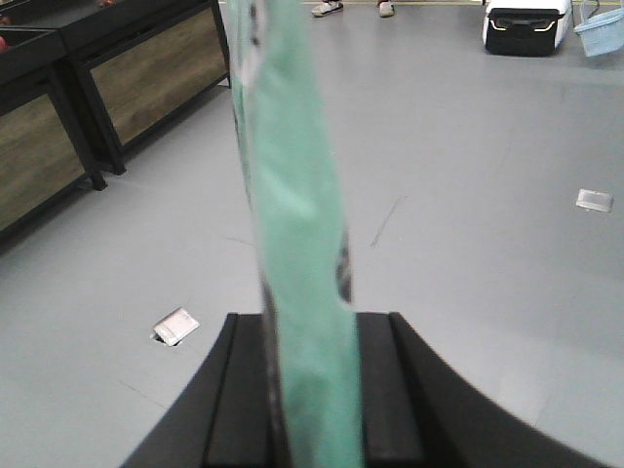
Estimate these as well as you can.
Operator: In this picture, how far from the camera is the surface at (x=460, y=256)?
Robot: 162.9 centimetres.
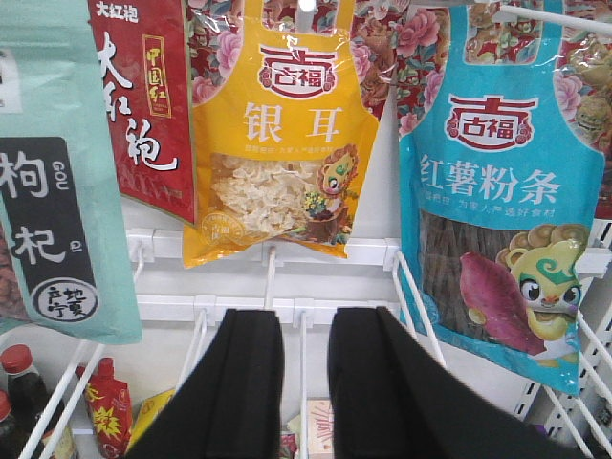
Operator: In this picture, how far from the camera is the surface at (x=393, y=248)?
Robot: 53.6 centimetres.
